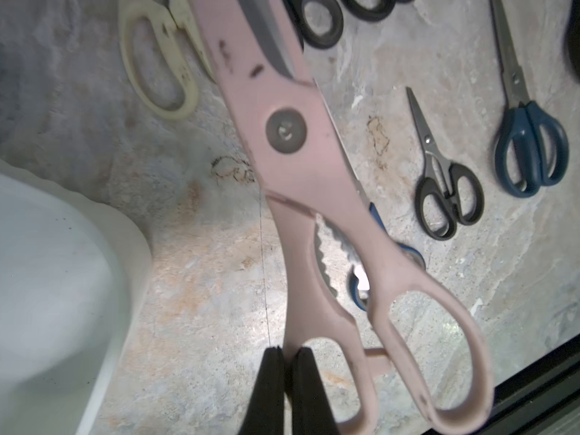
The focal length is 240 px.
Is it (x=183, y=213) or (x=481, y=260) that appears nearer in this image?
(x=183, y=213)

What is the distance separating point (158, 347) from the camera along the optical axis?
19.5cm

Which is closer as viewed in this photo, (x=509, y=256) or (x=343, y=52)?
(x=343, y=52)

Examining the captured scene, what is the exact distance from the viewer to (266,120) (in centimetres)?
7.9

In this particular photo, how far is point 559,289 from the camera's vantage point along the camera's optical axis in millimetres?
237

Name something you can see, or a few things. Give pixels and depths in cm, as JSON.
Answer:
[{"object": "box", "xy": [106, 286], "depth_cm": 16.9}, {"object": "table", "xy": [189, 264], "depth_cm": 18.2}]

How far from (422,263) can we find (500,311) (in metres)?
0.10

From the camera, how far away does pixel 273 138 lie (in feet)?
0.26

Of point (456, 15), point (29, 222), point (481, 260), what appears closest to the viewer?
point (29, 222)

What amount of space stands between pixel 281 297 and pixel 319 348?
55mm

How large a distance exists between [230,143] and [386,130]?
125mm

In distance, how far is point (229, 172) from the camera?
0.18 m

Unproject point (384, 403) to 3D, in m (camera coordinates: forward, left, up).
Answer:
(0.222, -0.087, -0.160)

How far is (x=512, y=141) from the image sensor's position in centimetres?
21.3

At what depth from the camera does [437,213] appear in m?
0.21

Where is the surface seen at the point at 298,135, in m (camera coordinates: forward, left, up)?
(0.080, -0.003, 0.025)

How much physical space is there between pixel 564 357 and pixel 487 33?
30.0cm

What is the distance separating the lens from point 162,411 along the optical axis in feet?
0.66
